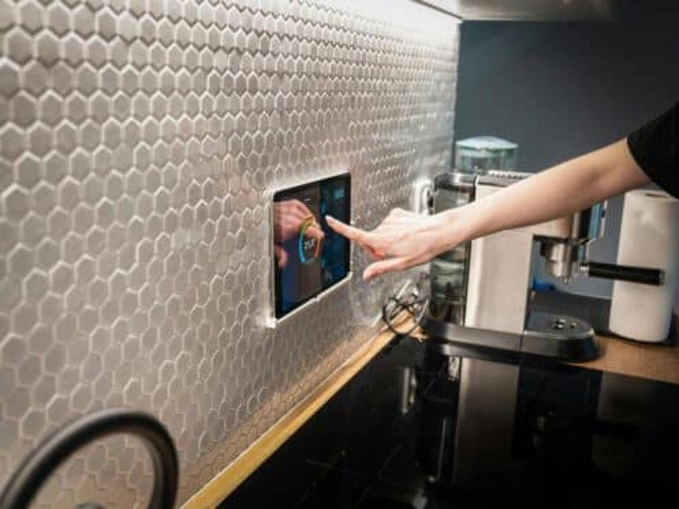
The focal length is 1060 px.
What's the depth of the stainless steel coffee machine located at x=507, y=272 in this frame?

1666 millimeters.

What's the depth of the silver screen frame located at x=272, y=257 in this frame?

1308 millimeters.

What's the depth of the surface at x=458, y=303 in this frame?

1706 millimeters.

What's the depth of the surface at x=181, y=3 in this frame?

1106 millimeters.

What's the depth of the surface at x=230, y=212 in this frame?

1224 millimeters.

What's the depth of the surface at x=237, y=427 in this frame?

1298 millimeters.

